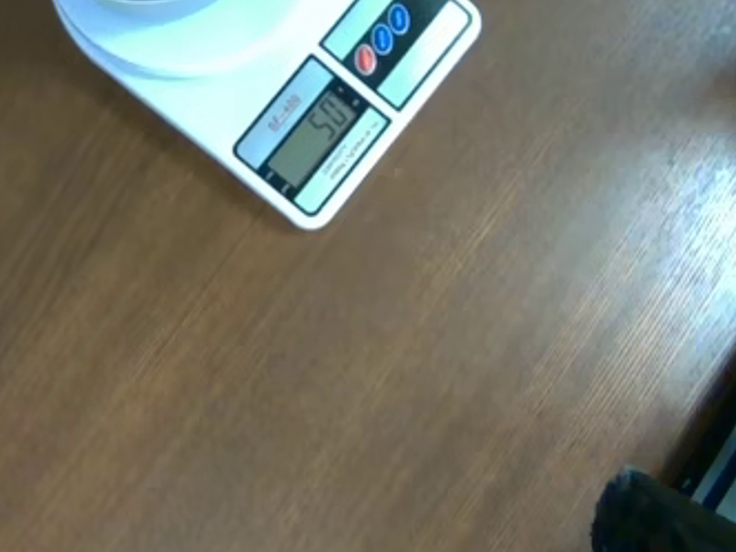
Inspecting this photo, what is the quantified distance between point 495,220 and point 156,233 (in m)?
0.18

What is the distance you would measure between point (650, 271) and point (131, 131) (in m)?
0.29

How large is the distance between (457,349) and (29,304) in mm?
229

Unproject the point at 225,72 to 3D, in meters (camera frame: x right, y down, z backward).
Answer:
(-0.074, -0.106, -0.363)

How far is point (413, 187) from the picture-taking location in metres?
0.40

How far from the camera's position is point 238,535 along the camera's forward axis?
37.0 centimetres

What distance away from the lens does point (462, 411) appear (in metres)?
0.39

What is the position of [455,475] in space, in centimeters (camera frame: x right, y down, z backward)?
(4.4, 10.3, -38.7)

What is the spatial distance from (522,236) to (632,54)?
12.3 centimetres

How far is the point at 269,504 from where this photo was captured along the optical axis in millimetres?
373

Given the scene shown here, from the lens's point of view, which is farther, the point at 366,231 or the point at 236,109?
the point at 366,231

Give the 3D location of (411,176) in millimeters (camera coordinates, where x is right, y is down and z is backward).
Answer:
(22, -55, -398)

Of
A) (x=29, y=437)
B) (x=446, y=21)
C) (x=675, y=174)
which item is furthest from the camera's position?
(x=675, y=174)

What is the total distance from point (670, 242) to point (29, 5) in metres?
0.38

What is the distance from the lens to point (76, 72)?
379 mm

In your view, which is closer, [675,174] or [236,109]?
[236,109]

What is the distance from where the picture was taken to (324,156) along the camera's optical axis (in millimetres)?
375

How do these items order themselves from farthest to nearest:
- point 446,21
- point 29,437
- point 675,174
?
point 675,174 > point 446,21 > point 29,437

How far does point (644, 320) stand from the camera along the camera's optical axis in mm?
408

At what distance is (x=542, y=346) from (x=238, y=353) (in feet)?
0.53

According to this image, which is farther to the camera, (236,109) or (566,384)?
(566,384)

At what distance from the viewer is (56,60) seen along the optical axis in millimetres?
378

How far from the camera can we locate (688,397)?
408 mm
